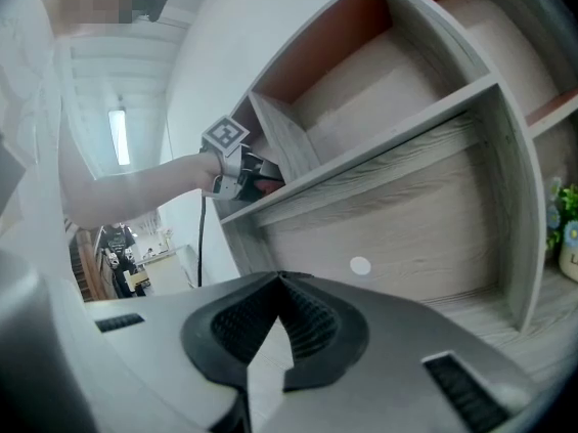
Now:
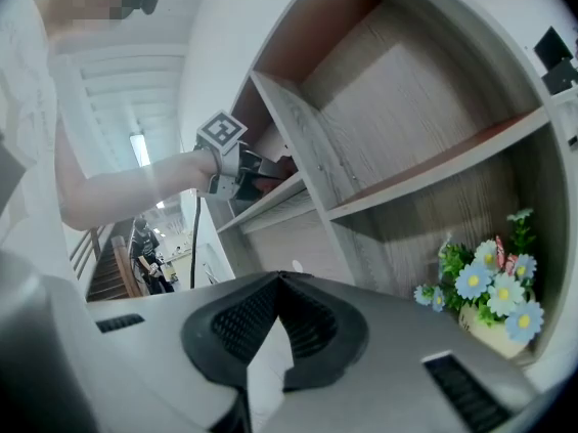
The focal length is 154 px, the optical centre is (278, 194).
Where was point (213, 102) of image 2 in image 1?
[229, 57]
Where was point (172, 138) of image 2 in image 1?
[156, 118]
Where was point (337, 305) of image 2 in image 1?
on the gripper
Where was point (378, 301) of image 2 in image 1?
on the gripper
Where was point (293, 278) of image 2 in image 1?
on the gripper
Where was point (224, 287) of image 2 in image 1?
on the gripper
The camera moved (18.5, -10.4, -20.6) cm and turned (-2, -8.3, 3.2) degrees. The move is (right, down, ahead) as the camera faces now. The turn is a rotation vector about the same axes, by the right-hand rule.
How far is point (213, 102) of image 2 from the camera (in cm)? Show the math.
Same point in image 1: (229, 57)
Lens distortion: too large to triangulate
Estimated depth ~ 73.6 cm
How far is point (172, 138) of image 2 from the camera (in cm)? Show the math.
Same point in image 1: (156, 118)
Lens distortion: too large to triangulate
Estimated depth ~ 222.5 cm
